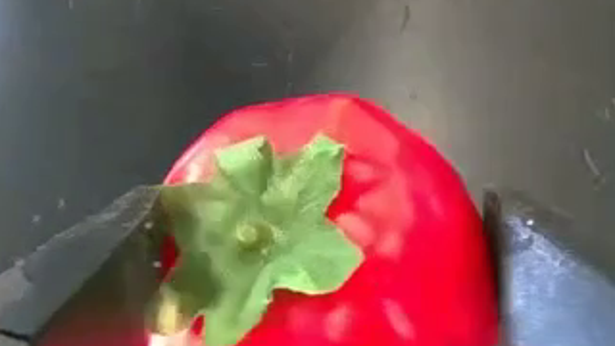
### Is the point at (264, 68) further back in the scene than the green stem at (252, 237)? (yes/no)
yes

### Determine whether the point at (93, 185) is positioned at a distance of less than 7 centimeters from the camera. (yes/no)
no

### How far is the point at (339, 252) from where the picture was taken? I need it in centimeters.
8 centimeters, roughly.

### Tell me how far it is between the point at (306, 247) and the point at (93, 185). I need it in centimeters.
8 centimeters

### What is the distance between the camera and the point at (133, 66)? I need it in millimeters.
Close to 159 millimeters.

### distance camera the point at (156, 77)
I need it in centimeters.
16 centimeters, roughly.

